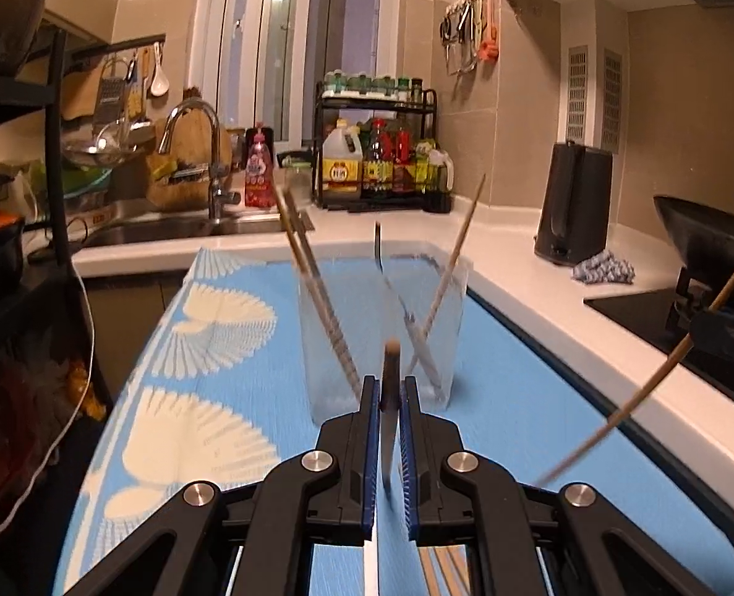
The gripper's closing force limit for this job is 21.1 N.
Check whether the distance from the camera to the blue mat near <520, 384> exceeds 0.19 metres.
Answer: Yep
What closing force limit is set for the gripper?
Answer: 21.1 N
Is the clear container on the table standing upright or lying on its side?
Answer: The clear container is standing upright.
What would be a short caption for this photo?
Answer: Gripper sorting sticks in a kitchen
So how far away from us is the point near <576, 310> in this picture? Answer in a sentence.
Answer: It's roughly 0.48 metres from the lens.
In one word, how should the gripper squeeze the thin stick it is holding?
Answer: Gently
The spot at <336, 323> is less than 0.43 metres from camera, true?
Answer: Yep
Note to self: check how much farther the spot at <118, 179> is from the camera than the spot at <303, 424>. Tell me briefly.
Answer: Something like 0.71 metres.
